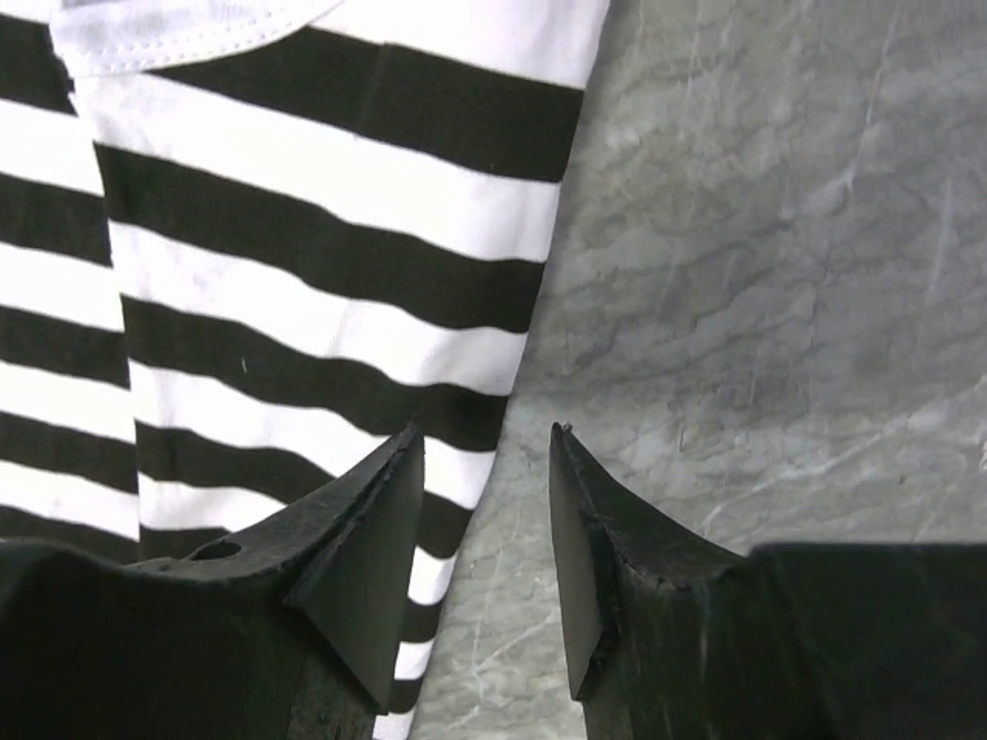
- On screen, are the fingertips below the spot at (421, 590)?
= no
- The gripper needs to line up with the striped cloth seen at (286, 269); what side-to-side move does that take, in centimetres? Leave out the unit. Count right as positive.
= -5.1
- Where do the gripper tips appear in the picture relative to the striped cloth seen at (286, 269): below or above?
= below
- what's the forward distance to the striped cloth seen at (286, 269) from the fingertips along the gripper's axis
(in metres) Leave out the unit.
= 0.037
